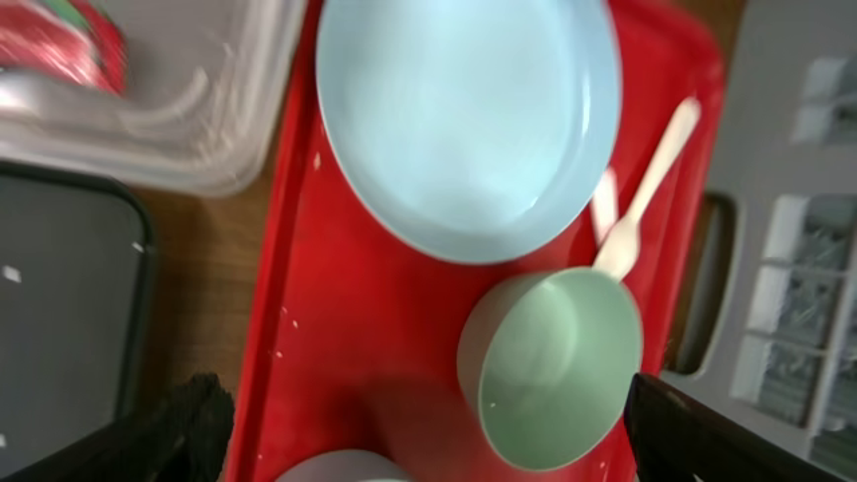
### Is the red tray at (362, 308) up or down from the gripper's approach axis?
down

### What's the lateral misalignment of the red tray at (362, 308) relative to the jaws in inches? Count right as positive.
-1.4

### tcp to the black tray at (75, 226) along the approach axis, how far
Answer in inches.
3.5

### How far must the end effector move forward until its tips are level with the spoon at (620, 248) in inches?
7.5

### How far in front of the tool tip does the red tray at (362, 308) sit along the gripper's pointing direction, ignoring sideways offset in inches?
4.9

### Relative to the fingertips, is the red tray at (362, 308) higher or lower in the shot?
higher

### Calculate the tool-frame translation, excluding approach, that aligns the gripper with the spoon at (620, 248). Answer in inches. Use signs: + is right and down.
5.1, 2.4

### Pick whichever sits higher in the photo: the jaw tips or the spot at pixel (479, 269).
the spot at pixel (479, 269)

